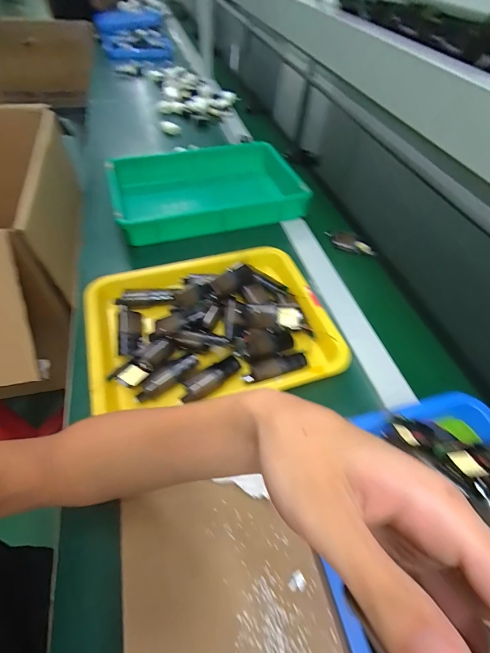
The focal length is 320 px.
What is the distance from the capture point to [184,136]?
937 mm

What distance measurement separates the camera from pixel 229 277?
0.498 metres

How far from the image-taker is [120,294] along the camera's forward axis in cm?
49.4

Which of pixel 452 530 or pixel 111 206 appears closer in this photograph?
pixel 452 530

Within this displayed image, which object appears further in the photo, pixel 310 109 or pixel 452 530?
pixel 310 109

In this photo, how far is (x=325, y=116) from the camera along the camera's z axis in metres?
1.512

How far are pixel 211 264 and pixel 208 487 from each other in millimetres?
339

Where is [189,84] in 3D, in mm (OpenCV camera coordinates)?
(-198, -862, 1128)

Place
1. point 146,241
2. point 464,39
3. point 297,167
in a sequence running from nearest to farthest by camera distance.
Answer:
point 464,39
point 146,241
point 297,167

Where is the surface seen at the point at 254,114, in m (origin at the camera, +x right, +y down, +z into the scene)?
(0.033, -0.738, 1.105)

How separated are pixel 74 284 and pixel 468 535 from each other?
514mm

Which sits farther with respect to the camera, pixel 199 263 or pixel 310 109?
pixel 310 109

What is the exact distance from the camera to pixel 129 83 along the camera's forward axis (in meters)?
1.266

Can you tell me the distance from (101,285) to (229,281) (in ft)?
0.647

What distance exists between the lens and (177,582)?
0.971ft

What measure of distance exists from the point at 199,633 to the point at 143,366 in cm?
26.8

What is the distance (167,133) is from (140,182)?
305mm

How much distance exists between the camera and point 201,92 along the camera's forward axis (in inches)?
45.26

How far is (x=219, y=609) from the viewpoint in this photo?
0.285m

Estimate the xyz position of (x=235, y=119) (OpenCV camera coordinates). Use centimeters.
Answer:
(-3.2, -66.0, 101.2)

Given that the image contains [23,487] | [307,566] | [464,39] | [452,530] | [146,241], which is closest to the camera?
[452,530]

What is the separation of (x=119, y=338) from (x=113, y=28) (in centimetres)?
211.5

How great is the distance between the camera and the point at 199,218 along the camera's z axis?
58.3 cm
